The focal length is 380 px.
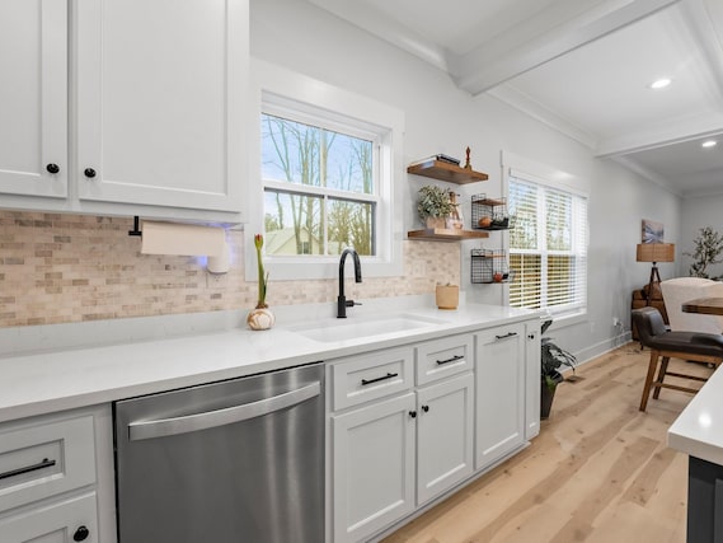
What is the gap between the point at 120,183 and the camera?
3.91 feet

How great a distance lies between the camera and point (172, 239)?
144cm

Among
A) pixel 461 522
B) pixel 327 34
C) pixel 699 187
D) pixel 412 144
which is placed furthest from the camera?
pixel 699 187

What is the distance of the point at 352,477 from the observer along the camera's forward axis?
1.46 meters

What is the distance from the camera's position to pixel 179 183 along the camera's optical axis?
1307 millimetres

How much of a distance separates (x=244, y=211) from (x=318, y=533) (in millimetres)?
1216

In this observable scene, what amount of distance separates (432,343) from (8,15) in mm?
1810

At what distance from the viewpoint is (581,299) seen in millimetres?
4396

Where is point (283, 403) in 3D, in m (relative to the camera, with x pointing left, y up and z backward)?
(0.25, -0.42, -1.20)

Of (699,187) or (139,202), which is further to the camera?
(699,187)

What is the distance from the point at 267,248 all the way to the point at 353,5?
1488mm

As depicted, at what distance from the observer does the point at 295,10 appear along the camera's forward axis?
1967mm

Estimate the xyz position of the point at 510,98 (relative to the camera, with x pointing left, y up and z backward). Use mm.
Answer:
(-1296, 1509, -3294)

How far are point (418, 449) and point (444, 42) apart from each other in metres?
2.59

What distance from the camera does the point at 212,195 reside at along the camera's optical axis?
4.53 feet

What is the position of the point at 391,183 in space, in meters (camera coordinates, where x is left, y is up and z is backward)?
(-0.19, 0.56, -2.41)

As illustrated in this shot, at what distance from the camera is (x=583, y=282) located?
4.41 metres

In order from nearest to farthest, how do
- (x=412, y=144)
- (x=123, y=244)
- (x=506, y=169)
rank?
(x=123, y=244) → (x=412, y=144) → (x=506, y=169)

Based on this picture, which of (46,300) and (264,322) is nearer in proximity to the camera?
(46,300)

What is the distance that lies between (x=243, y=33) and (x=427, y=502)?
7.15 feet

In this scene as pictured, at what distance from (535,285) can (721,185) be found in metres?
5.85

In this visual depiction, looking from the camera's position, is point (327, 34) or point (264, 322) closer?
point (264, 322)

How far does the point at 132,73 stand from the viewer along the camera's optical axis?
121cm
